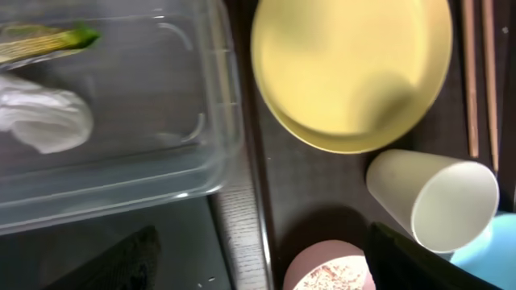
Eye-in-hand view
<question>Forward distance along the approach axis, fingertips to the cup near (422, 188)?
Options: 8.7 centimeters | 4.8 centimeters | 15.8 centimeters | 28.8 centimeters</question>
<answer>8.7 centimeters</answer>
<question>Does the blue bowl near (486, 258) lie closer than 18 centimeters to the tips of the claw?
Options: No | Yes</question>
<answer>No</answer>
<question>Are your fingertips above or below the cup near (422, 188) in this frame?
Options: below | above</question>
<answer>below</answer>
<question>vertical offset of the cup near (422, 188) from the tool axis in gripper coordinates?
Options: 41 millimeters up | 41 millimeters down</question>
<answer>41 millimeters down</answer>
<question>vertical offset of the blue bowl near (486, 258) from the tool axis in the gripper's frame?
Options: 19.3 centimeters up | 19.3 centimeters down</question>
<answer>19.3 centimeters down</answer>
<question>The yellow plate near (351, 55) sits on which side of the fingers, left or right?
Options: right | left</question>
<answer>right</answer>
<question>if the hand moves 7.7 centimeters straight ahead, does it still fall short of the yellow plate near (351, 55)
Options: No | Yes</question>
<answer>Yes</answer>
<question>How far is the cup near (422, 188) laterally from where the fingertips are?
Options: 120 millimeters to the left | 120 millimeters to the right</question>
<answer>120 millimeters to the right</answer>
